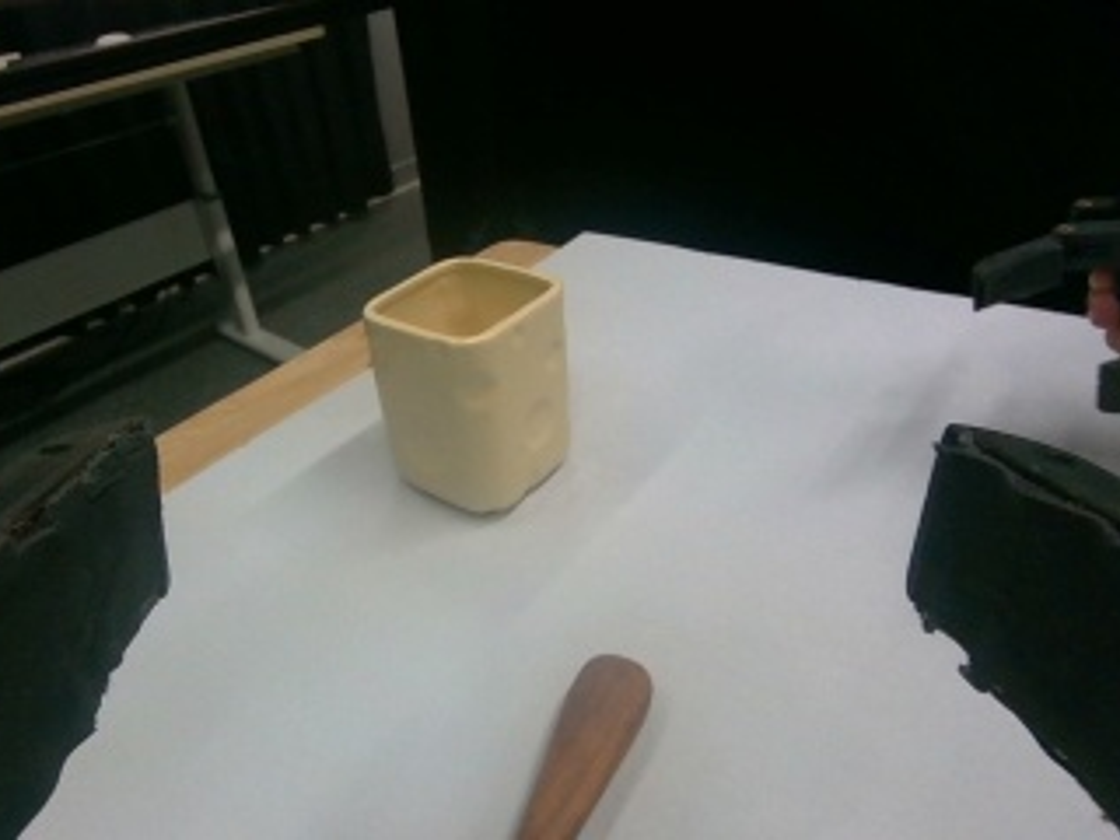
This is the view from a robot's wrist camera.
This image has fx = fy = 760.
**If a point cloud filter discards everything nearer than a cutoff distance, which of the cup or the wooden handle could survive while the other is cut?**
the cup

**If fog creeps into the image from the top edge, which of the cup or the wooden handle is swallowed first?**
the cup

